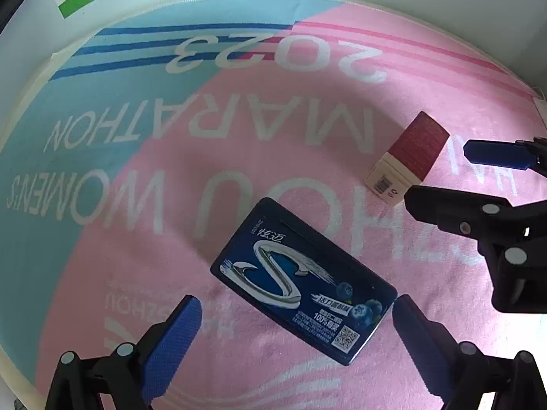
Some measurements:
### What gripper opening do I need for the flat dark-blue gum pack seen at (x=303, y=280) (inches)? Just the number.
2.0

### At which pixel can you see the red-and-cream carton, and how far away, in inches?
(x=409, y=157), 5.1 inches

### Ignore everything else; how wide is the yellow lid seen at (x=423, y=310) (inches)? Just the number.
Not found.

